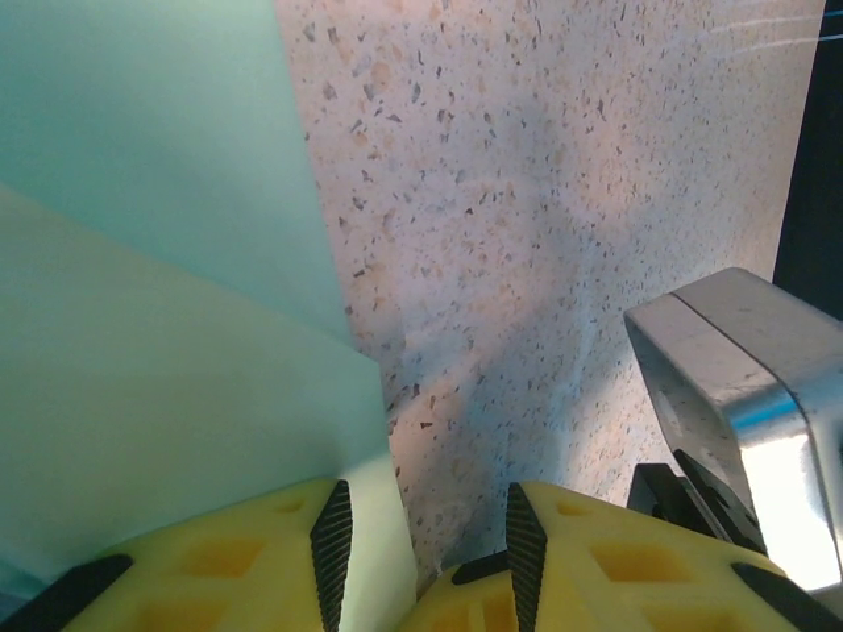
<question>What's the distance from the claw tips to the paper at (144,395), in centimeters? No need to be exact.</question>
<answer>About 5 centimeters straight-line.</answer>
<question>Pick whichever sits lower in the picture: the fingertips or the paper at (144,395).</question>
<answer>The fingertips are lower in the picture.</answer>
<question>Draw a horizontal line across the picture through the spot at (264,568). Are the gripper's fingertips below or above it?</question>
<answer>In the picture, the gripper's fingertips are above the spot at (264,568).</answer>
